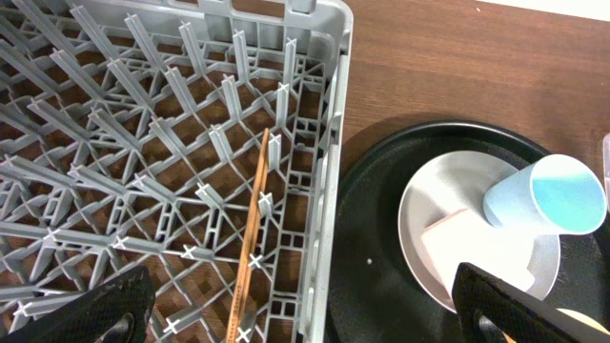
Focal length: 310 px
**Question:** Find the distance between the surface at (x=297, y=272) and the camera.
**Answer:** 32.6 cm

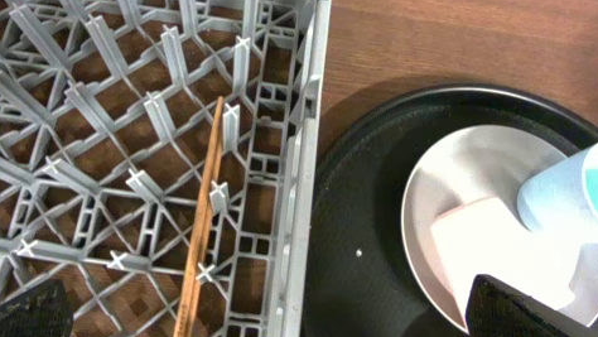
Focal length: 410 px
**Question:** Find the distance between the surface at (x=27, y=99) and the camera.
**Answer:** 29.3 cm

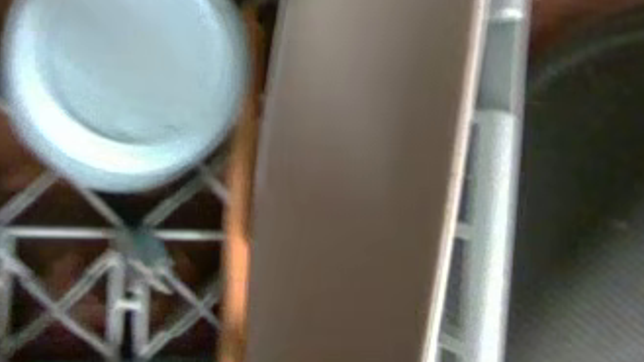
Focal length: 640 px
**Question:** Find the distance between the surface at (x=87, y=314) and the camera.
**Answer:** 24.7 cm

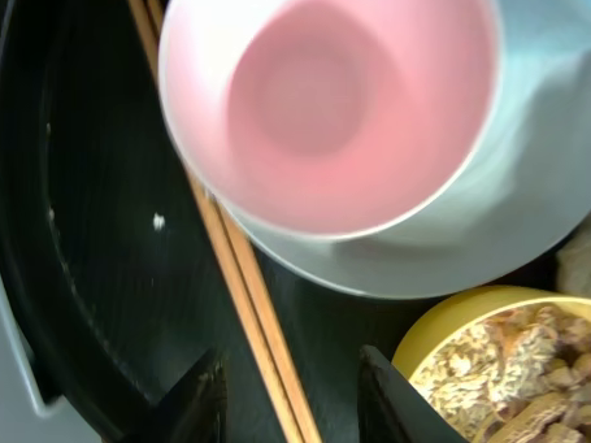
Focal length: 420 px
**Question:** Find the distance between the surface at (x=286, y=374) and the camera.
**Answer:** 20.0 cm

